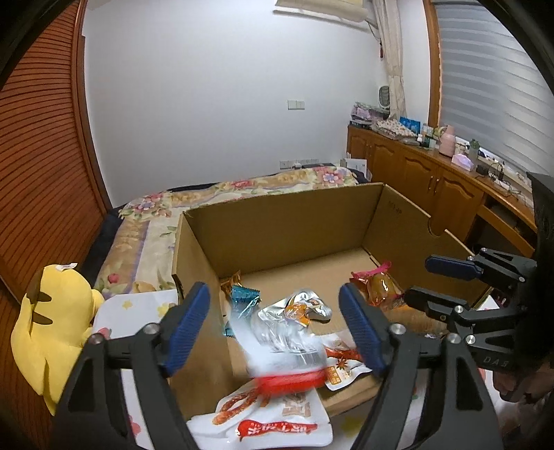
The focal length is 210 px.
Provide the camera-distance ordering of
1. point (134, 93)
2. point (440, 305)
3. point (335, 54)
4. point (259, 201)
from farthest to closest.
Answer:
point (335, 54) → point (134, 93) → point (259, 201) → point (440, 305)

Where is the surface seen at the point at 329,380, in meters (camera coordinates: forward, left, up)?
(0.178, -0.057, -0.160)

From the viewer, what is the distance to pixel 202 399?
0.350 feet

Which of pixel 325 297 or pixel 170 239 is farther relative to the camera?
pixel 170 239

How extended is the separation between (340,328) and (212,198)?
1003 mm

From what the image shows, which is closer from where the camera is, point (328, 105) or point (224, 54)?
point (224, 54)

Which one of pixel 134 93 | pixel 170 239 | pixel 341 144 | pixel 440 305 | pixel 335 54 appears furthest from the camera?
pixel 341 144

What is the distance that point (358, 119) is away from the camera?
5.874 ft

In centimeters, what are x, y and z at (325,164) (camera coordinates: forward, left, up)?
(209.3, -52.3, 67.1)

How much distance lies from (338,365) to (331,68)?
2.223 metres

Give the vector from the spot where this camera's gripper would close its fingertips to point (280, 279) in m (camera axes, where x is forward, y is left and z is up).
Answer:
(0.182, -0.007, -0.041)

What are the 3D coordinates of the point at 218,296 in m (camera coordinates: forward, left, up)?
(0.273, 0.078, -0.092)

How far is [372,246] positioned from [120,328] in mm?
427

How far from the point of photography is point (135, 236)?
2.513 ft

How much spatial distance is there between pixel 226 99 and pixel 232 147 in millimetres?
450

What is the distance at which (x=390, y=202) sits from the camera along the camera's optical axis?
0.292m

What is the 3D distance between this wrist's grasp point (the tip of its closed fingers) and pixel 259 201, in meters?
0.152

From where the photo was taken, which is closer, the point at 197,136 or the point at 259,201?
the point at 259,201

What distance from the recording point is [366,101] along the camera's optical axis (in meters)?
1.827

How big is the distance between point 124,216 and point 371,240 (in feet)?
3.564

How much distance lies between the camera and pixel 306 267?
0.333 m

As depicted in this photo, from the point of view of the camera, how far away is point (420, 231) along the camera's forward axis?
24.1 cm

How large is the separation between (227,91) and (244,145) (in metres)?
0.545

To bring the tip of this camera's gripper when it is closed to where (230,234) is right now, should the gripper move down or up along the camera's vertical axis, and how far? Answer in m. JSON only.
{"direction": "up", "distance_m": 0.028}

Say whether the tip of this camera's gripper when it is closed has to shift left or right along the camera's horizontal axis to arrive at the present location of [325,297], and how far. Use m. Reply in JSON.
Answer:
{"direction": "right", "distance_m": 0.071}

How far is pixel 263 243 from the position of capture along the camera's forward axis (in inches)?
11.79

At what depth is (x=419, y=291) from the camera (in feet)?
0.411
